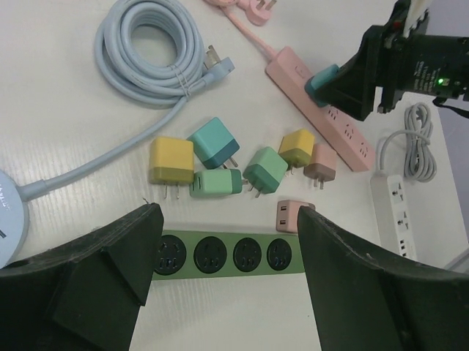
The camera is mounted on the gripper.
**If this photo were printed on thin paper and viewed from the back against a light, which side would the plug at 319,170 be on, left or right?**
left

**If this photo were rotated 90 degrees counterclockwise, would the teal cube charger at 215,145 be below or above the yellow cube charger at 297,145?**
below

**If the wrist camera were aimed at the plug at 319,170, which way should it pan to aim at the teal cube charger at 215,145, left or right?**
left

